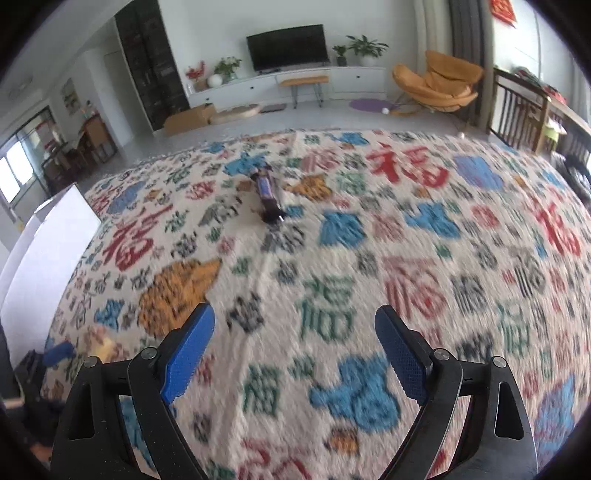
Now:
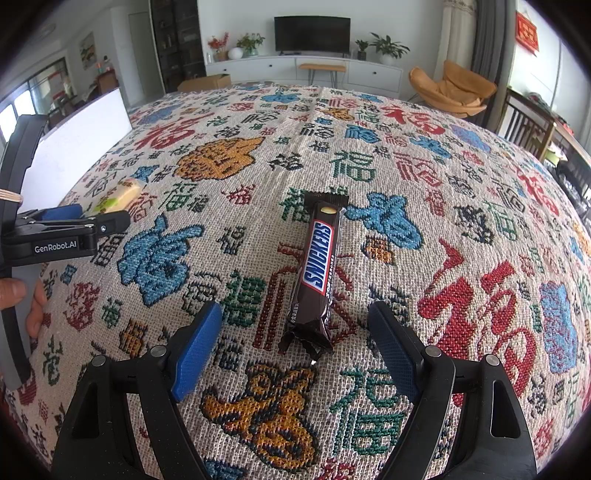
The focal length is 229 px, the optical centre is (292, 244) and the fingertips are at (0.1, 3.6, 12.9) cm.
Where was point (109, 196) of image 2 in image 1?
[90, 342]
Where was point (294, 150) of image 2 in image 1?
[254, 287]
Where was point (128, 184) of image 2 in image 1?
[100, 339]
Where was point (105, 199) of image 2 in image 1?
[87, 340]
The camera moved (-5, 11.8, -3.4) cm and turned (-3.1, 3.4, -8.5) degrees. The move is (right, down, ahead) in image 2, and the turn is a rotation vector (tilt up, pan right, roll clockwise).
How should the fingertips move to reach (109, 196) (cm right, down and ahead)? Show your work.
Match in image 1: (90, 342)
Lens distortion: too large to triangulate
Estimated depth ≈ 16.8 cm
Right of the camera ≈ -18.0 cm
Down from the camera ≈ -4.7 cm
Offset = (right, down, depth) − fingertips = (-18.0, -4.7, 16.8) − (0.1, 3.6, 12.9) = (-18.1, -8.3, 3.9) cm
Is that point where the fingertips would close? no
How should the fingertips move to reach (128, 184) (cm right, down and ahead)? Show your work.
Match in image 1: (100, 339)
Lens distortion: too large to triangulate
Estimated depth ≈ 18.0 cm
Right of the camera ≈ -16.4 cm
Down from the camera ≈ -6.1 cm
Offset = (right, down, depth) − fingertips = (-16.4, -6.1, 18.0) − (0.1, 3.6, 12.9) = (-16.5, -9.7, 5.1) cm
Is that point where the fingertips would close? no
